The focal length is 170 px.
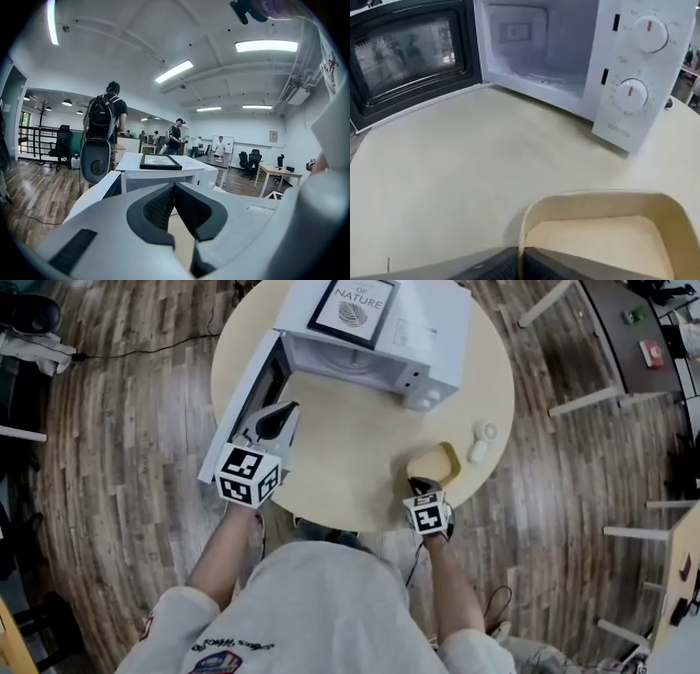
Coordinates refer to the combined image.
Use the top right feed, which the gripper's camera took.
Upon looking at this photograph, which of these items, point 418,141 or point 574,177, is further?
point 418,141

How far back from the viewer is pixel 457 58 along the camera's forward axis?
396 millimetres

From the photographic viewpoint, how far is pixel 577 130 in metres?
0.289

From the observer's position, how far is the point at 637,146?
0.203 metres

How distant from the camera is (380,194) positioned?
0.190 metres

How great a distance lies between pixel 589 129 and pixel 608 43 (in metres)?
0.144

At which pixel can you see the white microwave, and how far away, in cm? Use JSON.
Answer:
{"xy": [645, 40], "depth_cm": 14.5}

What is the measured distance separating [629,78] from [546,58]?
0.433 m

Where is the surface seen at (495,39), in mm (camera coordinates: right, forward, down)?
(-79, 423, -275)

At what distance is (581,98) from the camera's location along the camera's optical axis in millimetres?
284

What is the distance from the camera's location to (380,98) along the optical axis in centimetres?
31.2

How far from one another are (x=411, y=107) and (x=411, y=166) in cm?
19.7

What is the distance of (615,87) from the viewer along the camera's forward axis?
20.1 centimetres

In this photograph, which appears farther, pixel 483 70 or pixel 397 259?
pixel 483 70

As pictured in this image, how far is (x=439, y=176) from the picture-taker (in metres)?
0.221

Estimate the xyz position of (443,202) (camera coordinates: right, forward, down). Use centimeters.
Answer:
(-10.4, 18.7, 7.7)

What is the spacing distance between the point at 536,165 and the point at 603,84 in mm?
161

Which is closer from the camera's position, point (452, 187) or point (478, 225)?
point (478, 225)
